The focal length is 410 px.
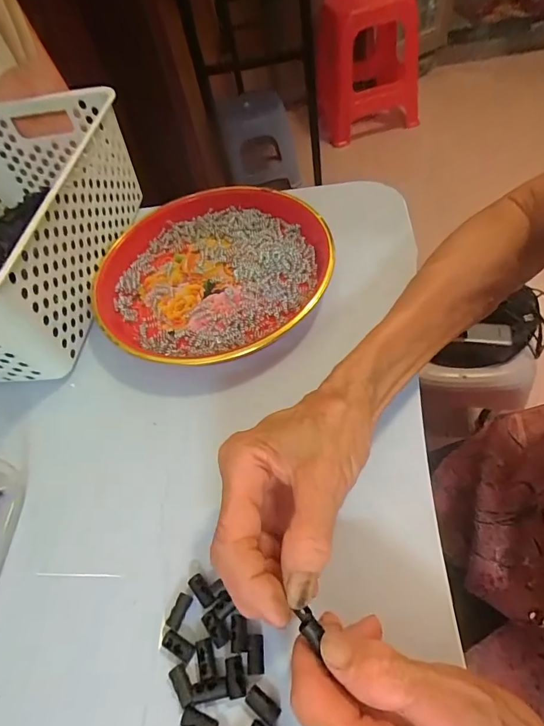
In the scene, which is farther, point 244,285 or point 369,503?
point 244,285

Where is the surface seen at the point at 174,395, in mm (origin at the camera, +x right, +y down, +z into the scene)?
(-79, 26, 331)

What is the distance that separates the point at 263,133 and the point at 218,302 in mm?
1684

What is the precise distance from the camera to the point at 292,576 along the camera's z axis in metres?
0.182

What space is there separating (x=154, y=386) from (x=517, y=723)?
0.289m

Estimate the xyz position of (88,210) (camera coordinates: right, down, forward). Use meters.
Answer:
(-0.172, -0.143, 0.383)

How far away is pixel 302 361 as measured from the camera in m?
0.337

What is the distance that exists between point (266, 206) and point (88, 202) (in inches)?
6.78

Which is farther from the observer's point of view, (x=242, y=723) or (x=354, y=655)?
(x=242, y=723)

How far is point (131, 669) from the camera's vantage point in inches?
13.94

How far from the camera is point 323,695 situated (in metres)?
0.164

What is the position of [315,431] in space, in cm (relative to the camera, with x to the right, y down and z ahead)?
(2.2, 3.4, 20.4)

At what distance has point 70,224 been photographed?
1.156 feet

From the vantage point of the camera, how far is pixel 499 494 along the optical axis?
347 millimetres

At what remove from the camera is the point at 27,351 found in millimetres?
319

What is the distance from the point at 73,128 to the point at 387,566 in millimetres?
529

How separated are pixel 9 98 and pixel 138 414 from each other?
0.410 meters

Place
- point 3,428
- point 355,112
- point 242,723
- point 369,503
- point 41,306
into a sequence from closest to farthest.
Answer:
point 242,723
point 369,503
point 41,306
point 3,428
point 355,112

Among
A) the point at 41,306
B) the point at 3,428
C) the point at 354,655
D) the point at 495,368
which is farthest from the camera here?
the point at 495,368

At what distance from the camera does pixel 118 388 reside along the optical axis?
34.2 cm

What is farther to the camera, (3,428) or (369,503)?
(3,428)

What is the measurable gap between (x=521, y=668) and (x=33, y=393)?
17.41 inches

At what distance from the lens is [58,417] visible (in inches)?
13.51
